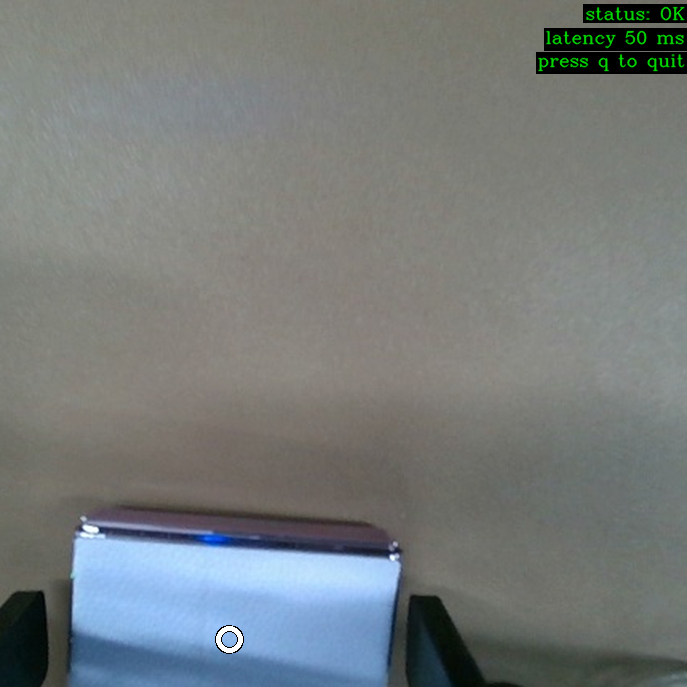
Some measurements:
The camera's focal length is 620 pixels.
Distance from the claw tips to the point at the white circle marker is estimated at 2.3 centimetres.
